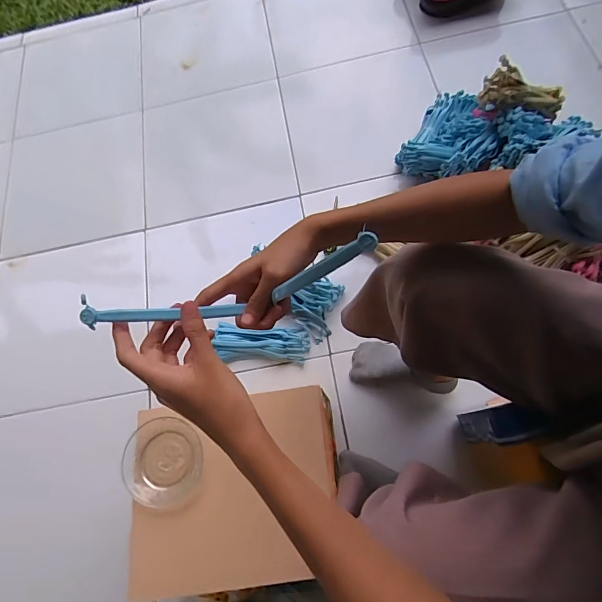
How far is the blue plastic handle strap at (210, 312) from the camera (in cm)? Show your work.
Edge pixels: (78, 316), (375, 248)
True size ≈ 24.2 cm
Size in pixels = √((375 - 78)² + (316 - 248)²) = 305 px
Focal length ≈ 400 px
Depth = focal length · true size / size in pixels = 400 · 24.2 / 305 = 31.7 cm
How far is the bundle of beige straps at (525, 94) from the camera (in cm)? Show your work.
Edge pixels: (485, 77), (555, 117)
True size ≈ 15.9 cm
Size in pixels = √((555 - 485)² + (117 - 77)²) = 81 px
Depth = focal length · true size / size in pixels = 400 · 15.9 / 81 = 78.5 cm
